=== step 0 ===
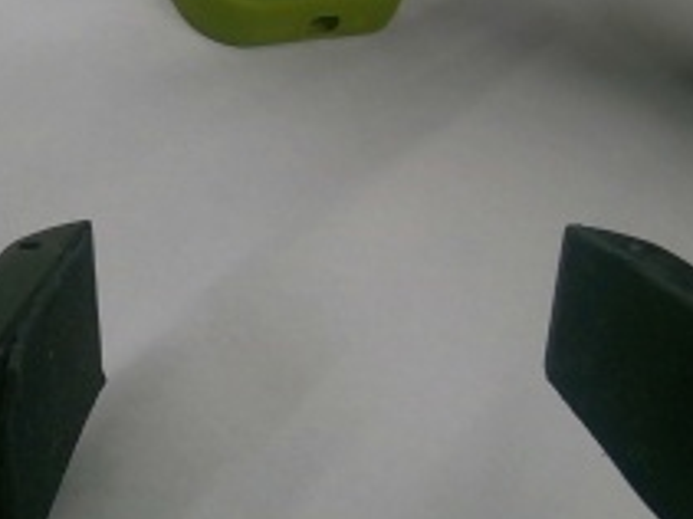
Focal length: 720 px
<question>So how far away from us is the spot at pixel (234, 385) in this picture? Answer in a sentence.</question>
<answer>In camera coordinates, the spot at pixel (234, 385) has a depth of 0.139 meters.</answer>
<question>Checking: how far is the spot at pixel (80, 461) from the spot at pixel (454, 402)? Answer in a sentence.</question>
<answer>The distance separating the spot at pixel (80, 461) and the spot at pixel (454, 402) is roughly 0.082 meters.</answer>
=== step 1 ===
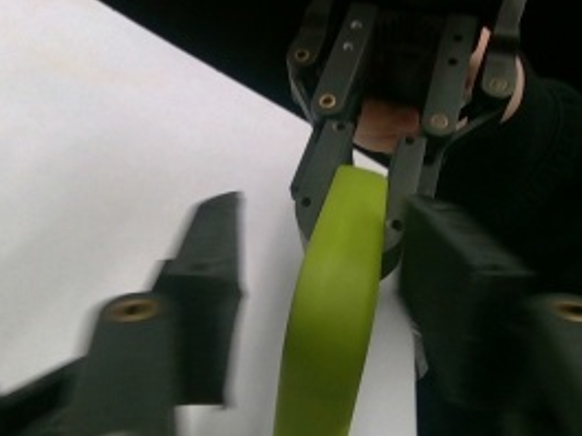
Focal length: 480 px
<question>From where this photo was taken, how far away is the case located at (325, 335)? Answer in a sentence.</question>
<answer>As far as I can tell, the case located at (325, 335) is 0.095 meters from the camera.</answer>
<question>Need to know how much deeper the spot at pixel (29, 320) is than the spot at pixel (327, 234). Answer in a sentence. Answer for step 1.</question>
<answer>From the viewpoint, the spot at pixel (29, 320) is farther than the spot at pixel (327, 234) by approximately 0.134 meters.</answer>
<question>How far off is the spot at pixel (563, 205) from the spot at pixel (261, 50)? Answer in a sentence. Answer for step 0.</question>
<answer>The vector from the spot at pixel (261, 50) to the spot at pixel (563, 205) has a length of 0.099 meters.</answer>
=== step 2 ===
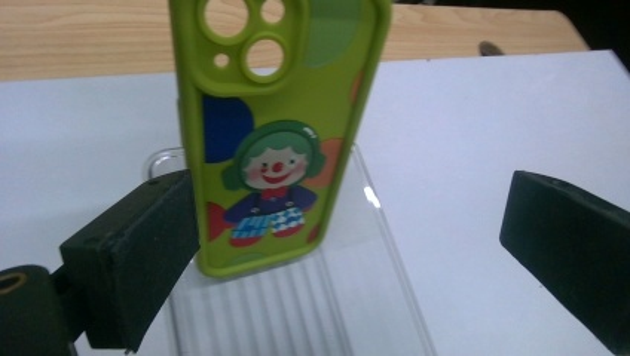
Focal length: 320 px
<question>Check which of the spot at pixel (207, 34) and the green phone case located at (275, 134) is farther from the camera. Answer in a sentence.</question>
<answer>Between the spot at pixel (207, 34) and the green phone case located at (275, 134), the object deeper in the scene is the green phone case located at (275, 134).</answer>
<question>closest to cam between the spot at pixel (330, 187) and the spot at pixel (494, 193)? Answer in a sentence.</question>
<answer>Comparing the spot at pixel (330, 187) and the spot at pixel (494, 193), the smaller distance from the camera belongs to the spot at pixel (330, 187).</answer>
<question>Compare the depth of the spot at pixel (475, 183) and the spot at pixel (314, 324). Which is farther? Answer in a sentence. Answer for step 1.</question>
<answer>From the camera's viewpoint, the farther of the spot at pixel (475, 183) and the spot at pixel (314, 324) is the spot at pixel (475, 183).</answer>
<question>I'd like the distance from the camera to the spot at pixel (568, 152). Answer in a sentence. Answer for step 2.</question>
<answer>The distance from the camera to the spot at pixel (568, 152) comes out to 0.365 meters.</answer>
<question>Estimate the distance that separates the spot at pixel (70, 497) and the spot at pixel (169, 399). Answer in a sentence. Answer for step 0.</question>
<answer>The estimated distance from the spot at pixel (169, 399) to the spot at pixel (70, 497) is 0.025 meters.</answer>
